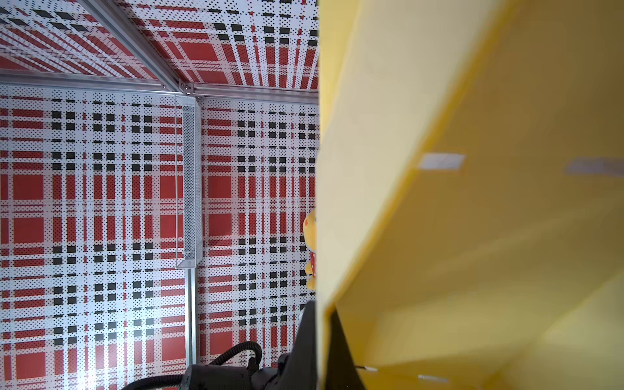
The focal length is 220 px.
<question>Does the camera see the spot at pixel [128, 62] from a shorter distance than the spot at pixel [122, 337]?</question>
<answer>Yes</answer>
<question>From this vantage point, how far off is the spot at pixel [203, 352]? Roughly is fine.</question>
<answer>Approx. 70 cm</answer>
<question>Report the depth value at the spot at pixel [62, 162]. Roughly is fine.</question>
<answer>Approx. 64 cm</answer>
<question>Is the spot at pixel [306, 20] further away from the camera than the spot at pixel [270, 71]?</question>
<answer>No</answer>
<question>How far into the scene is the spot at pixel [269, 196], counting from the camera? Roughly is fine.</question>
<answer>Approx. 74 cm</answer>
<question>What is the true 3D distance from the spot at pixel [62, 162] to the spot at pixel [270, 71]? Roughly is fine.</question>
<answer>Approx. 66 cm</answer>
